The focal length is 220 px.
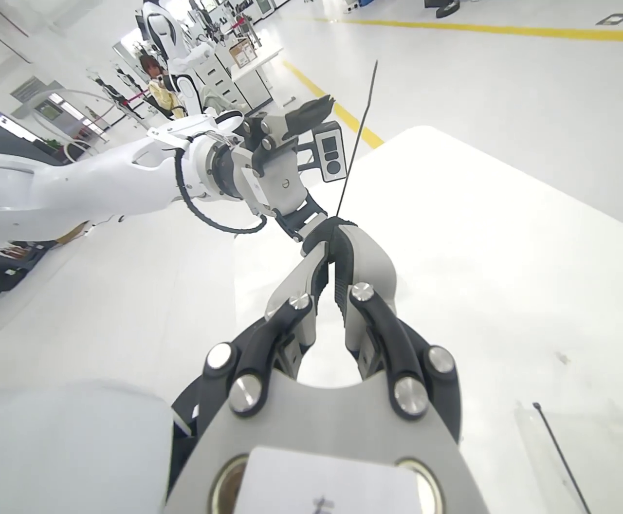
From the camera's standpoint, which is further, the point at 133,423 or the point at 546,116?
the point at 546,116

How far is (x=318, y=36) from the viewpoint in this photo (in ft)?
13.62

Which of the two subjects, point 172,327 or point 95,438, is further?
point 172,327

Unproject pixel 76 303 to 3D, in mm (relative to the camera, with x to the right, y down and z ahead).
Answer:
(-2491, 618, 2125)

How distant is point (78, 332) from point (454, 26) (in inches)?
180.90

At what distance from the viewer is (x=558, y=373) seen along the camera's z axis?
0.756ft

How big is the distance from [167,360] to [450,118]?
8.167ft

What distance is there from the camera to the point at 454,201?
395mm

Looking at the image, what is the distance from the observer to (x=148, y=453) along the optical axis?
11.07 inches

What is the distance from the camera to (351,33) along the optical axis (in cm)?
348.0

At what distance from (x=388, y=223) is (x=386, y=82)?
7.833 feet

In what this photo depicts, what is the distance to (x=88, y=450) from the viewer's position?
0.24 meters

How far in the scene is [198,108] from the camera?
235.4 centimetres

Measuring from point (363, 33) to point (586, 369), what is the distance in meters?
4.41

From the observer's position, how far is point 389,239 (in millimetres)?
400

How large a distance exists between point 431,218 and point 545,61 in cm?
202.6

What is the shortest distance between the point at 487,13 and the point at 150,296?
13.354ft

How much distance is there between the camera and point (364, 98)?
217.3 centimetres

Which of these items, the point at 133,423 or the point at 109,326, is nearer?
the point at 133,423

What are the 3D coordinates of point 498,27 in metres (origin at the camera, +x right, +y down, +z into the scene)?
(1.484, -1.880, 1.911)

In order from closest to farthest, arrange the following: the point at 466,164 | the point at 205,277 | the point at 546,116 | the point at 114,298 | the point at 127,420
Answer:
the point at 127,420
the point at 466,164
the point at 546,116
the point at 205,277
the point at 114,298

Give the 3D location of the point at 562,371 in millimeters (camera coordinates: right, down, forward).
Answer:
(247, 139, 230)

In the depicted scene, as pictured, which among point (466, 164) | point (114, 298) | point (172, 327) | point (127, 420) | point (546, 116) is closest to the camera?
point (127, 420)
